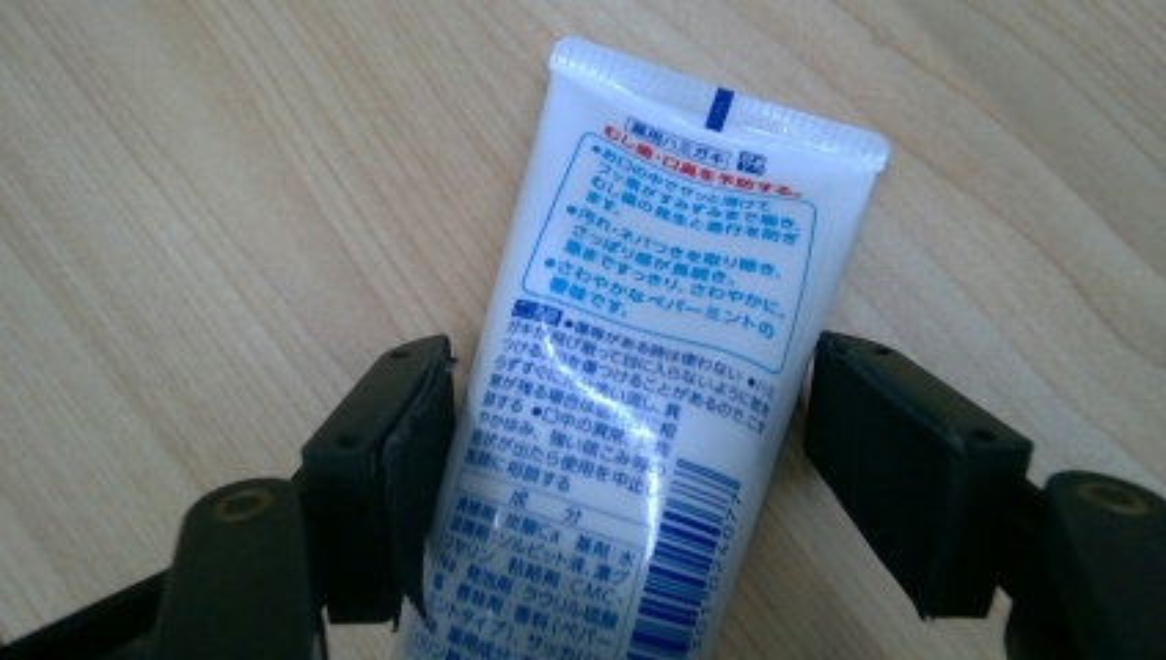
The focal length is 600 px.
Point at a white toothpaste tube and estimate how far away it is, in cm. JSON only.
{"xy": [697, 185], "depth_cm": 9.9}
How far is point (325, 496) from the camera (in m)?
0.063
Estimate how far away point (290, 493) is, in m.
0.062
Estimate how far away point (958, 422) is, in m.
0.066
